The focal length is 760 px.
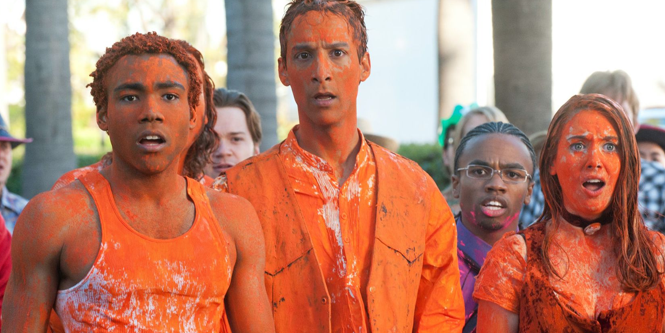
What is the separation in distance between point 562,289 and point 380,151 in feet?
2.93

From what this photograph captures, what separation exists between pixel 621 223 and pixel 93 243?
1.92 meters

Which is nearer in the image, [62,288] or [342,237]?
[62,288]

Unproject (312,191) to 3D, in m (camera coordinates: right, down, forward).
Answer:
(-0.08, 0.10, 2.94)

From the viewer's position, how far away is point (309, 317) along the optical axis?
2771mm

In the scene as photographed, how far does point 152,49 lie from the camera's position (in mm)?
2617

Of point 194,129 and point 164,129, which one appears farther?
point 194,129

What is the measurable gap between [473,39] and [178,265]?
387 inches

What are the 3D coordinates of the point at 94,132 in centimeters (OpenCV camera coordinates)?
(-1187, -167, 3798)

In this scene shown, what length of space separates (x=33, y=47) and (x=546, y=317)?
816 cm

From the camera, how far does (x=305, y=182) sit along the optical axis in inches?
117

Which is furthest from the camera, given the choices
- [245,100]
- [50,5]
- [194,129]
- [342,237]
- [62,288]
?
[50,5]

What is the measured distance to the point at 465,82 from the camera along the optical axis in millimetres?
10770

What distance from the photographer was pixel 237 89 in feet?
24.0

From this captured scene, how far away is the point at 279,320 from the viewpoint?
9.18 feet

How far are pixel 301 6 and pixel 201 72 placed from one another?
82 cm

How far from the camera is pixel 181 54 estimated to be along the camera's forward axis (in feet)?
8.78

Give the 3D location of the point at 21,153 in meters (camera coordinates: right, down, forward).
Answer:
(-6.33, -0.27, 15.50)

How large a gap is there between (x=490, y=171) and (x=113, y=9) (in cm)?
2738

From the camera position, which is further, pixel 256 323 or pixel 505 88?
pixel 505 88

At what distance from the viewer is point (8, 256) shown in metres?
3.78

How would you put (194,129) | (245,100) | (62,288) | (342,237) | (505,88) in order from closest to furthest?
1. (62,288)
2. (342,237)
3. (194,129)
4. (245,100)
5. (505,88)

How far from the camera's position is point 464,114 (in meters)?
5.26
